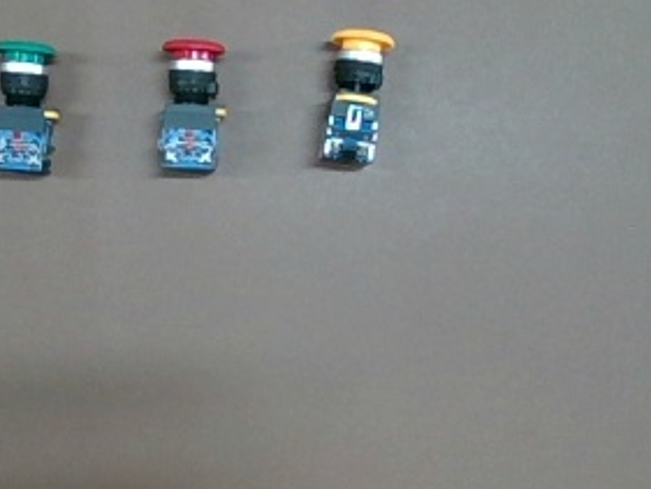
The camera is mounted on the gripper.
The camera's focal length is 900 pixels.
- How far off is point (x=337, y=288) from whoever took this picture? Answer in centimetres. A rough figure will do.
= 58
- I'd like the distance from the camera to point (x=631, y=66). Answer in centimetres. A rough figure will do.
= 60
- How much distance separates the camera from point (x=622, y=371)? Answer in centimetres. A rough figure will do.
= 60
